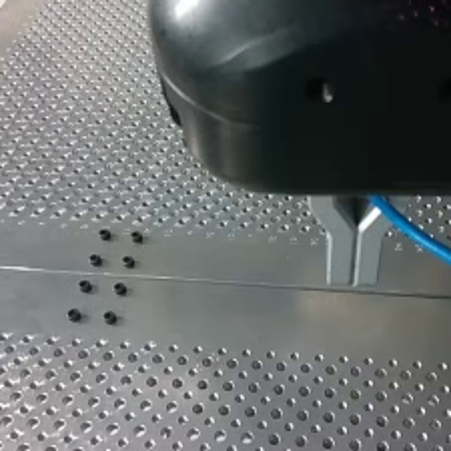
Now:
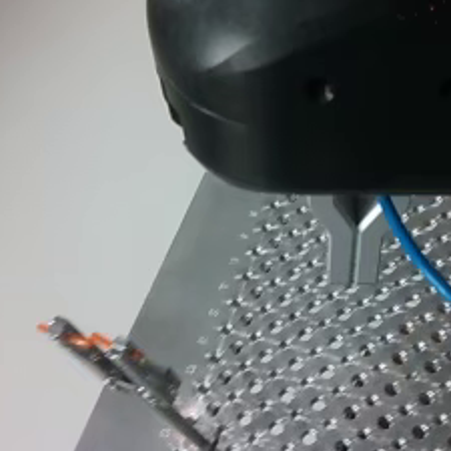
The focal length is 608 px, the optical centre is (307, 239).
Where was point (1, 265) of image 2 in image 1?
out of view
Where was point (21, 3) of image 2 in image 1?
out of view
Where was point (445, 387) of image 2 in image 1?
out of view
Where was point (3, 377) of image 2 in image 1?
out of view
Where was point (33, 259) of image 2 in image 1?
out of view
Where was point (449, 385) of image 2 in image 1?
out of view
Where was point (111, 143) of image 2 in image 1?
out of view
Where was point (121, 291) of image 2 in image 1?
out of view
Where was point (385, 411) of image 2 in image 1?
out of view
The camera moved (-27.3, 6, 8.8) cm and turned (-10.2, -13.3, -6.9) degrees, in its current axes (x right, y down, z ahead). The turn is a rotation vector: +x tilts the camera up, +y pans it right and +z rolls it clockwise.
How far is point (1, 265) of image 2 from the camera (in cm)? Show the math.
Same point in image 1: out of view, so can't triangulate
Estimated depth ≈ 43.9 cm
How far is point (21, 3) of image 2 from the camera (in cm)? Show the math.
Same point in image 1: out of view, so can't triangulate
Estimated depth ≈ 59.5 cm
